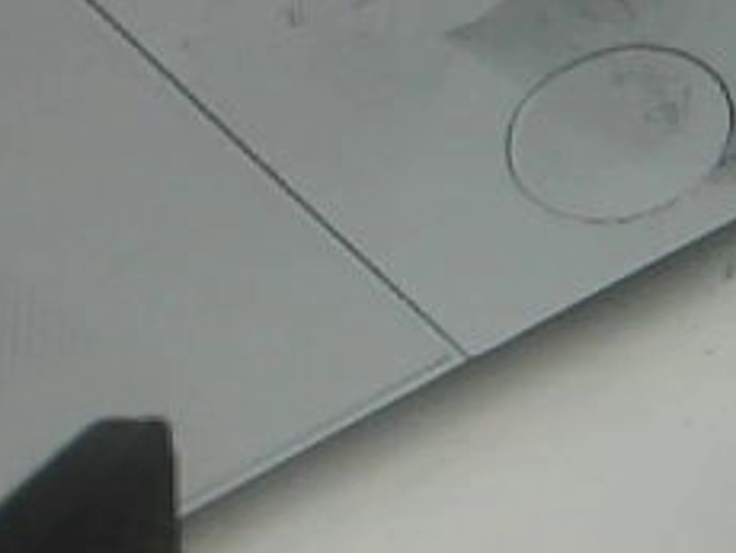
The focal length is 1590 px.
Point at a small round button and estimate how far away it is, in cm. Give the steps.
Pixel: (616, 135)
Opposite edges: (519, 185), (722, 83)
Apparent span = √((722 − 519)² + (185 − 83)²) = 227 px
Actual span ≈ 3.5 cm
Depth = focal length × actual span ÷ apparent span = 1590 × 3.5 ÷ 227 = 24.5 cm
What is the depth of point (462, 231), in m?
0.25
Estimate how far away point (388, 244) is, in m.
0.25
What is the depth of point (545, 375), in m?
0.29
